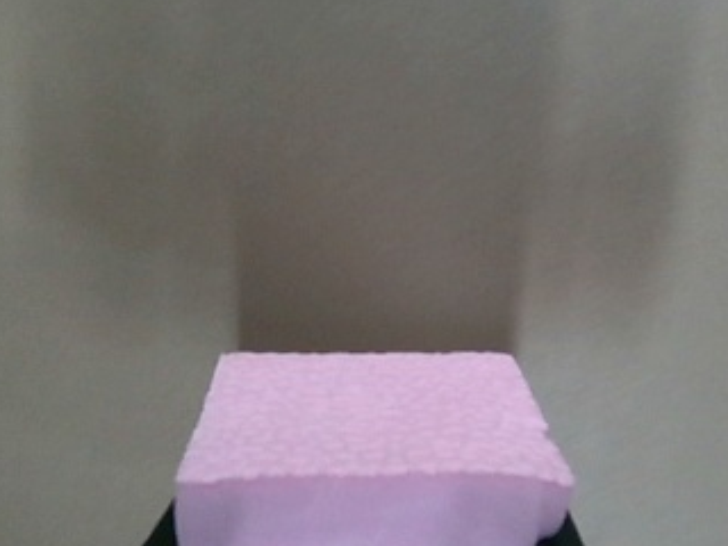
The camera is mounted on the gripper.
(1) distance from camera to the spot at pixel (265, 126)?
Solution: About 19.8 centimeters
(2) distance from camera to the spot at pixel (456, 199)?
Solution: About 19.7 centimeters
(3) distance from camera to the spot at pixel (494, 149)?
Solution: About 19.4 centimeters
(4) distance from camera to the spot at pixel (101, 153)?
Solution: About 20.3 centimeters
